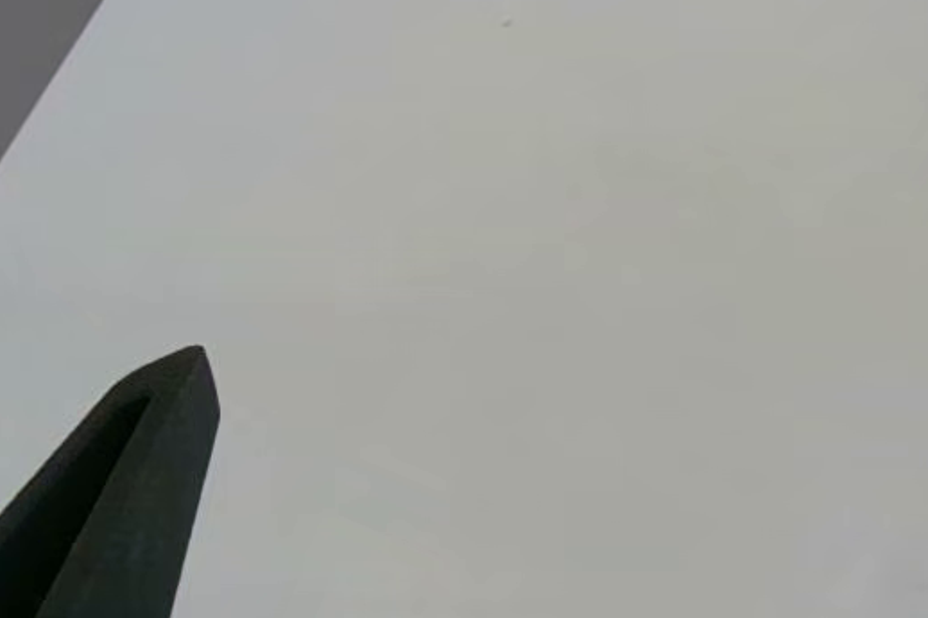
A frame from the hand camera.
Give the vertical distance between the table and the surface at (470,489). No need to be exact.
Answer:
0 mm
